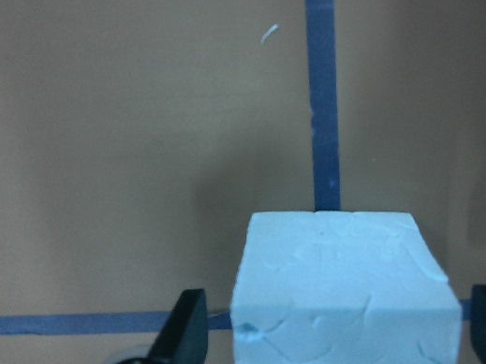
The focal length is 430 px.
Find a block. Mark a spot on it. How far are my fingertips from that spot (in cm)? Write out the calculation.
Where the fingertips would meet: at (335, 296), depth ≈ 16.0 cm
Block: at (338, 286), depth ≈ 11.9 cm
Ahead = object depth - fingertip depth = 11.9 - 16.0 = -4.1 cm
Right of the fingertips ≈ -0.2 cm
Down from the fingertips ≈ -1.7 cm
Distance = √(ahead² + right² + down²) = √((-4.1)² + (-0.2)² + (-1.7)²) = 4.4 cm
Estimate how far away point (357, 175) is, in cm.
16.5
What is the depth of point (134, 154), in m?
0.16
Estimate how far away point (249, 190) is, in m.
0.17
